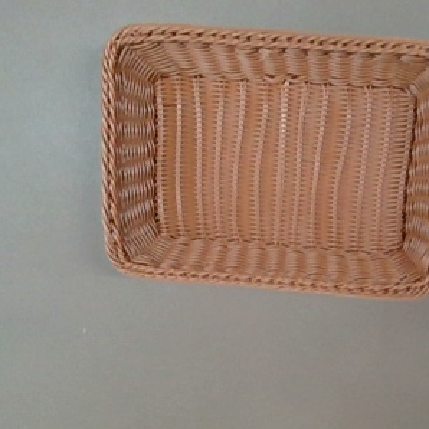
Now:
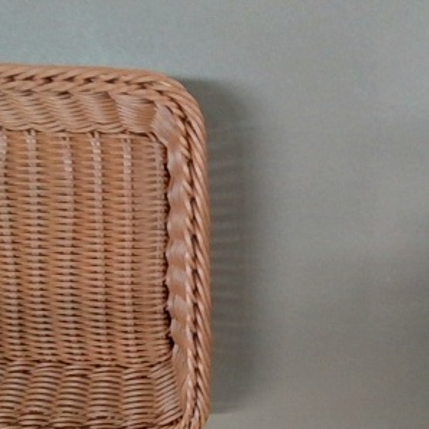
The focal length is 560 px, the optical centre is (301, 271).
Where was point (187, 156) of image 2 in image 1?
out of view
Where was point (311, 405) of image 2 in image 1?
out of view
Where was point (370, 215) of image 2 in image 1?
out of view
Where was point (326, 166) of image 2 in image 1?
out of view
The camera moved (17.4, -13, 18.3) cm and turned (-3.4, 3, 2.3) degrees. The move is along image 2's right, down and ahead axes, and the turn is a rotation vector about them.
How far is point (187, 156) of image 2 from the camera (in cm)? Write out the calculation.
In image 1: out of view, so can't triangulate
Estimated depth ~ 33.0 cm
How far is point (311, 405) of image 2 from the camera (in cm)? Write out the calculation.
In image 1: out of view, so can't triangulate
Estimated depth ~ 44.0 cm
